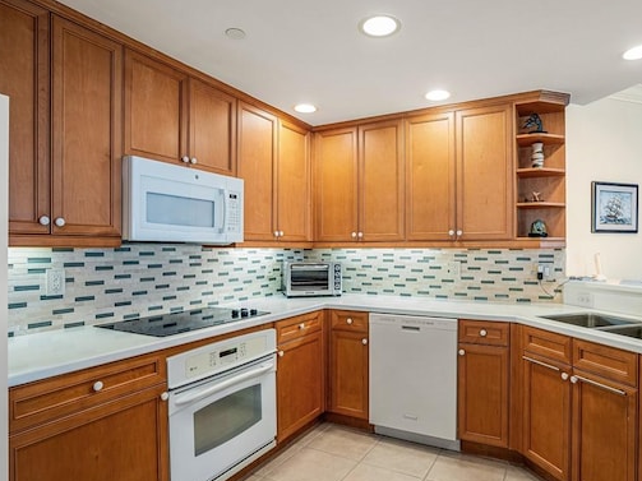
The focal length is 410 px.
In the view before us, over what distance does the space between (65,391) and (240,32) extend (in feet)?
5.38

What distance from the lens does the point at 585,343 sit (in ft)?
6.12

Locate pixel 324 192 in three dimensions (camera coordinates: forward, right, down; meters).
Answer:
(3.34, 0.04, -0.39)

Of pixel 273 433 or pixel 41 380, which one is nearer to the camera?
pixel 41 380

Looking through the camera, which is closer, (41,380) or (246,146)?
(41,380)

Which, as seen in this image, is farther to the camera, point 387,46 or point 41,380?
point 387,46

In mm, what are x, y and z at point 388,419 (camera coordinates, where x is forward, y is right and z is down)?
(2677, 458, 1198)

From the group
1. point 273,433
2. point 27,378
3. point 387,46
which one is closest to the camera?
point 27,378

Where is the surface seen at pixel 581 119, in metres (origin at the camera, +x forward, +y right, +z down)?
(2.89, 1.93, -0.90)

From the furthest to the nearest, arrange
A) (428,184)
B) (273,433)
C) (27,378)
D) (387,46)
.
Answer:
(428,184)
(273,433)
(387,46)
(27,378)

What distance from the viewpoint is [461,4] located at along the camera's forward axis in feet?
5.41

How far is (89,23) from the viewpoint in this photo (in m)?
1.90

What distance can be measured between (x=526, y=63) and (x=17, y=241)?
2.50 meters

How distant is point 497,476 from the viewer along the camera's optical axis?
2.22 meters

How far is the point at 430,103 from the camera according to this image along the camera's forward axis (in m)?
2.83

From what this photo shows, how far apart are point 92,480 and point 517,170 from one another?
2739mm

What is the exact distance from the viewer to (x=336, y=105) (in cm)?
289

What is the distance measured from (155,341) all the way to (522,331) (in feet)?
6.37

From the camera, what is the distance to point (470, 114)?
9.01 feet

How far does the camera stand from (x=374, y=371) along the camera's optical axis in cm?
273

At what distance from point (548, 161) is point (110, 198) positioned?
2672 mm

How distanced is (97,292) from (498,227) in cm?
240

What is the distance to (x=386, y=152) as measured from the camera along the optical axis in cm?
308
